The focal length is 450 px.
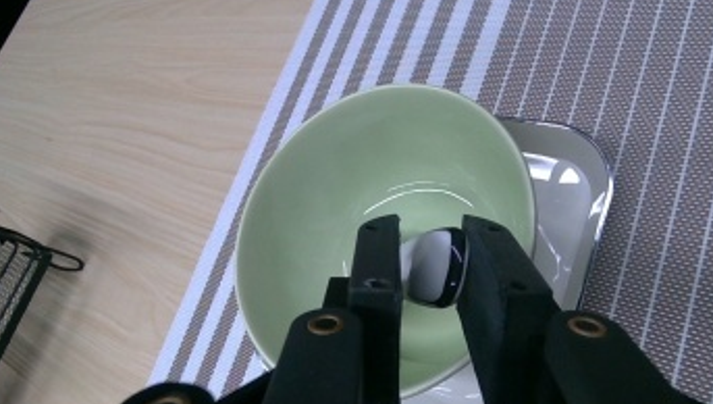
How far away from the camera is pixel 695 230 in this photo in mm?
174

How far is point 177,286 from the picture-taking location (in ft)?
0.996

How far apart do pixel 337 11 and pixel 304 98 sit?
2.79 inches

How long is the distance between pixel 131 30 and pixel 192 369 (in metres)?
0.350

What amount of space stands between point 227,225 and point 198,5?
0.759 ft

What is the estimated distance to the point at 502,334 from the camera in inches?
2.91

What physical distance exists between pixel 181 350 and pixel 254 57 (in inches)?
8.51

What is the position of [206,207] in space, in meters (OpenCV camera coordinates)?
(-0.102, 0.004, 0.318)

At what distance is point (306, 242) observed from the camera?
21.1cm

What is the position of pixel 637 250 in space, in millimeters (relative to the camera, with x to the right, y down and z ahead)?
(118, 21, 182)

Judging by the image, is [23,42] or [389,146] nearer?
[389,146]

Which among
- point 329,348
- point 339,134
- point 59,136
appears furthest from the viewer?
point 59,136

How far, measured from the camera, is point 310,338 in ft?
0.223

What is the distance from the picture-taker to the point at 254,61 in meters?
0.351

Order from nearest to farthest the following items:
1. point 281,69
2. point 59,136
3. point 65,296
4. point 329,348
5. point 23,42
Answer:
point 329,348 → point 281,69 → point 65,296 → point 59,136 → point 23,42

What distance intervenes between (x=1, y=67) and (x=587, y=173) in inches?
26.99

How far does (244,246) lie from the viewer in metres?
0.195

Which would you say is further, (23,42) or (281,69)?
(23,42)

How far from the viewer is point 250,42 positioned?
36.1 cm

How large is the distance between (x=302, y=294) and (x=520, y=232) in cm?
10.0

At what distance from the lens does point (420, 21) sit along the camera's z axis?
28.5 centimetres

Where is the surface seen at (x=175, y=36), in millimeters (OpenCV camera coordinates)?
(-161, -147, 418)
